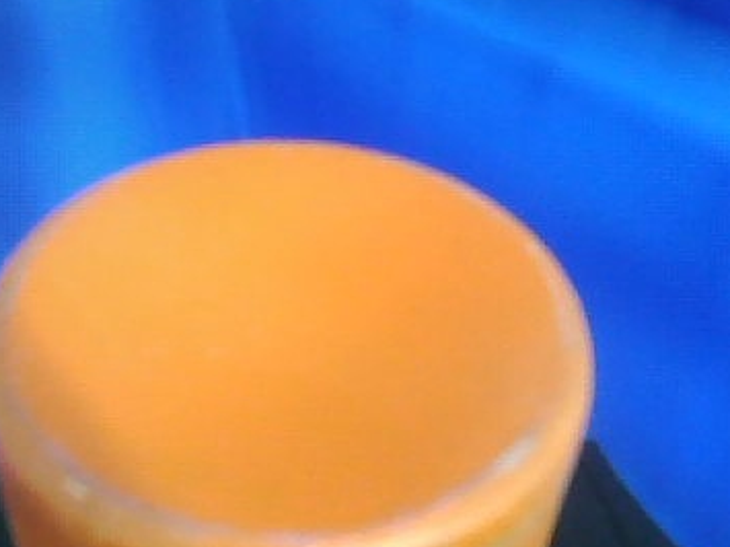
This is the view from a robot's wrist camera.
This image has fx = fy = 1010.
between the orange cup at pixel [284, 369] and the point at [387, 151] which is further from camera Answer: Between the orange cup at pixel [284, 369] and the point at [387, 151], the greater distance from the camera belongs to the point at [387, 151].
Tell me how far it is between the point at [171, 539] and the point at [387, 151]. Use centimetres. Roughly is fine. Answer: The distance separating the point at [171, 539] and the point at [387, 151] is roughly 29 cm.
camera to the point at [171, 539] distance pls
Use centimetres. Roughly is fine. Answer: The point at [171, 539] appears at a camera distance of 7 cm.
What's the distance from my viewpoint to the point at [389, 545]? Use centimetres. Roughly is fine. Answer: Judging by eye, the point at [389, 545] is 7 cm from the camera.
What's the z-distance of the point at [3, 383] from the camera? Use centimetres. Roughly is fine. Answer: Looking through the camera, the point at [3, 383] is about 8 cm away.
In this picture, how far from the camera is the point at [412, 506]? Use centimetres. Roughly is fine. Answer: The estimated depth of the point at [412, 506] from the camera is 7 cm.
